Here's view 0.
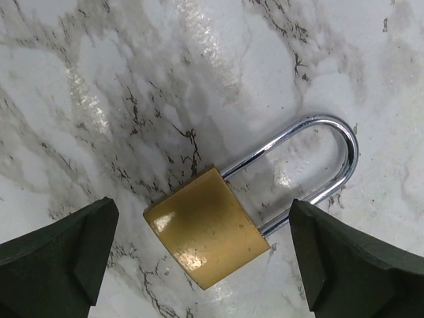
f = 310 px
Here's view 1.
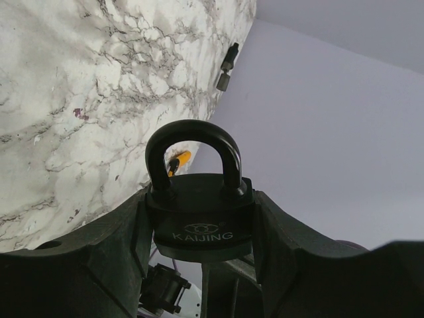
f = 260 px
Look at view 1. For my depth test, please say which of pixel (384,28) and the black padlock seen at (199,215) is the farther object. Pixel (384,28)
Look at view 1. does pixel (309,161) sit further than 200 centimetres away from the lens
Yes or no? No
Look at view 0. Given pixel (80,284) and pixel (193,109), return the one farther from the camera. Pixel (193,109)
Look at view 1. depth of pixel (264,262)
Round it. 10 centimetres
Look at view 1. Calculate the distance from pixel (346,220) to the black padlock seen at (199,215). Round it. 80 centimetres
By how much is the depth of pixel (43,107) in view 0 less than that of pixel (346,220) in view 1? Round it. 64 centimetres
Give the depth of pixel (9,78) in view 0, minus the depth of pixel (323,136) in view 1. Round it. -66 centimetres
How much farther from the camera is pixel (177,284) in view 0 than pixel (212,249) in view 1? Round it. 5 centimetres
